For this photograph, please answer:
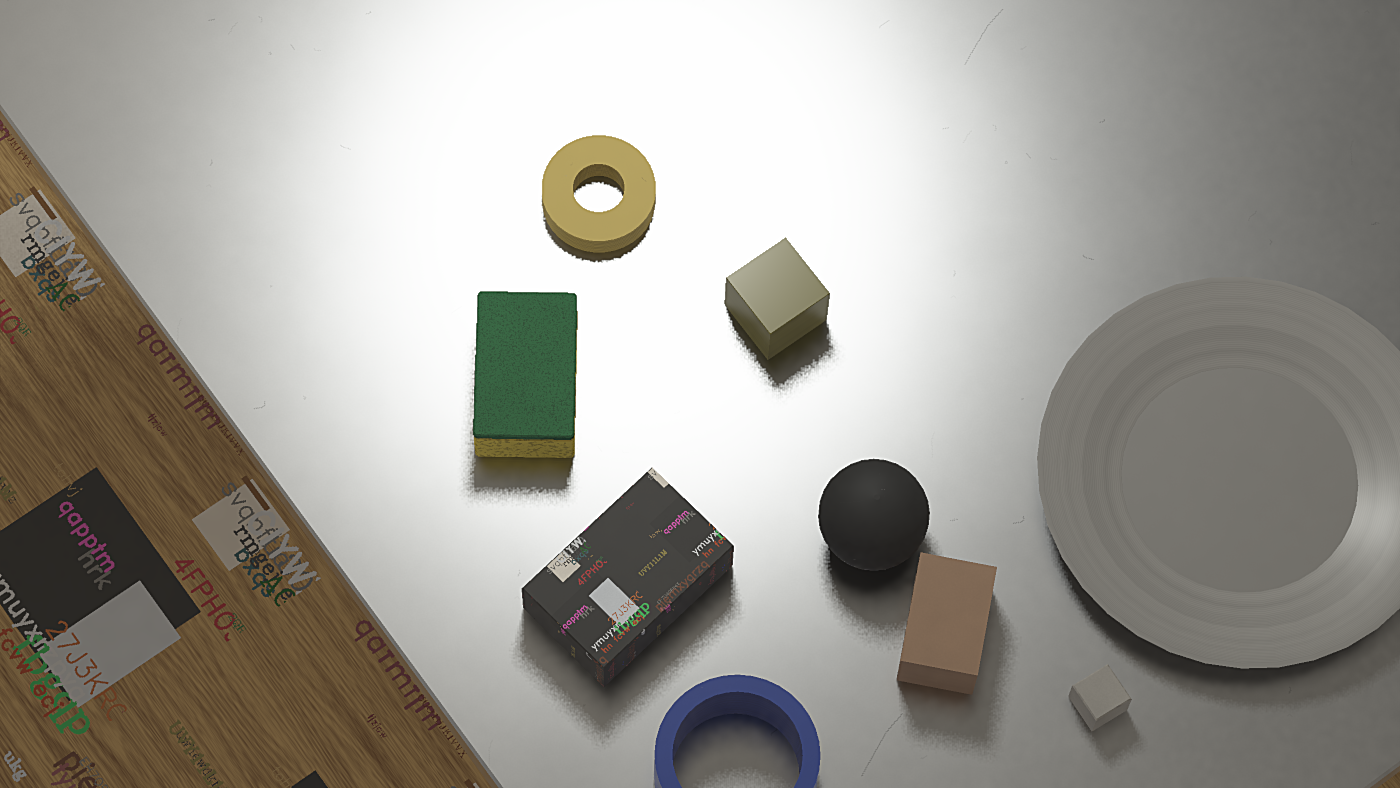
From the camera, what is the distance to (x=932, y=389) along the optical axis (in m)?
2.596

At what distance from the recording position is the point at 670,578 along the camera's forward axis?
98.82 inches

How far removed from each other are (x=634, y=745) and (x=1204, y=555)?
36.4cm

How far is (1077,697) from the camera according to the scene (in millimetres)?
2512

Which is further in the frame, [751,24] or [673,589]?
[751,24]

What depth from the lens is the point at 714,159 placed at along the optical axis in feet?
8.680

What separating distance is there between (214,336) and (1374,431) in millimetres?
712

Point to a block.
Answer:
(946,623)

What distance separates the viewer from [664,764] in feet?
8.083

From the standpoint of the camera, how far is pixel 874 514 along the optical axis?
8.201ft

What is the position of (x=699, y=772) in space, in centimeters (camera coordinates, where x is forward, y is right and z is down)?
(251.2, 0.0, 22.4)

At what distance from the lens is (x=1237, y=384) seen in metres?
2.596

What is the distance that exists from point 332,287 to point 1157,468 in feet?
1.700

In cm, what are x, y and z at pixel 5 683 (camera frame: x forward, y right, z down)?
(322.6, -52.9, 22.0)

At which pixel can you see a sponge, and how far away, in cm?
[525,374], 255.2 cm

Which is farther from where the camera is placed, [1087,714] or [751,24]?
[751,24]

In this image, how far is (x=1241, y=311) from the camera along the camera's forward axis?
2600 millimetres
